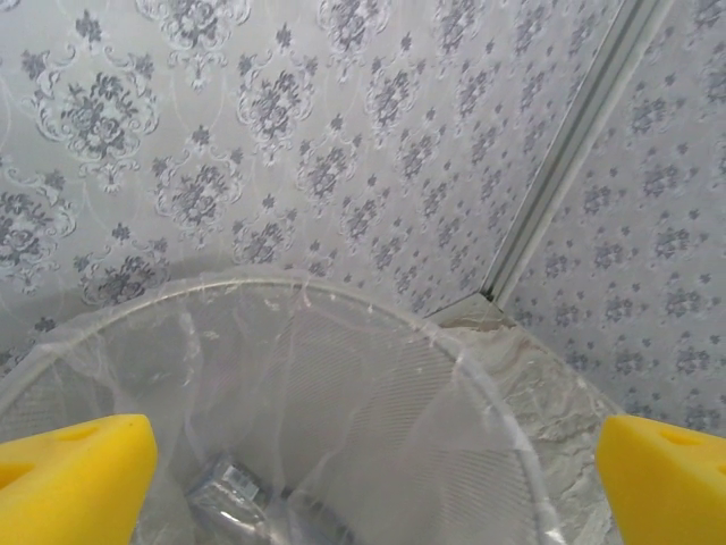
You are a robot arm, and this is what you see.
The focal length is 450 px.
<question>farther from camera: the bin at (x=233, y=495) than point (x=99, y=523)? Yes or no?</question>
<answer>Yes</answer>
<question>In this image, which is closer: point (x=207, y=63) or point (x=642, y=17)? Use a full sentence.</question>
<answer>Of the two, point (x=207, y=63) and point (x=642, y=17), the one nearest the camera is point (x=207, y=63).</answer>
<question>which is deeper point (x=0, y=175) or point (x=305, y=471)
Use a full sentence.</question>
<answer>Comparing how far point (x=0, y=175) and point (x=305, y=471) are from the camera, the farther is point (x=305, y=471).</answer>
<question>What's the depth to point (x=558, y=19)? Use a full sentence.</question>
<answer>Point (x=558, y=19) has a depth from the camera of 0.477 metres.</answer>
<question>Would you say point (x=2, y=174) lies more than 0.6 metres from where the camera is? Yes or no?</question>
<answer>No</answer>
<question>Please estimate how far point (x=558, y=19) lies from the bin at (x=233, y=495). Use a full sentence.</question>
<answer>The bin at (x=233, y=495) lies at a distance from point (x=558, y=19) of about 0.568 metres.</answer>
